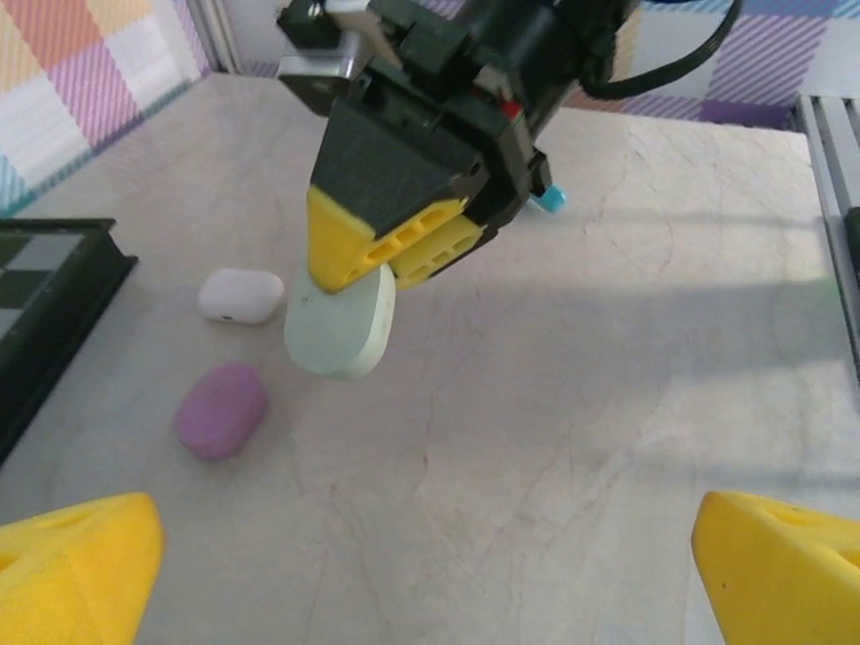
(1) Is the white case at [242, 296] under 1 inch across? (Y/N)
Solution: N
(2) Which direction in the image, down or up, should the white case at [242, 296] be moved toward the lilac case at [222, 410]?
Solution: down
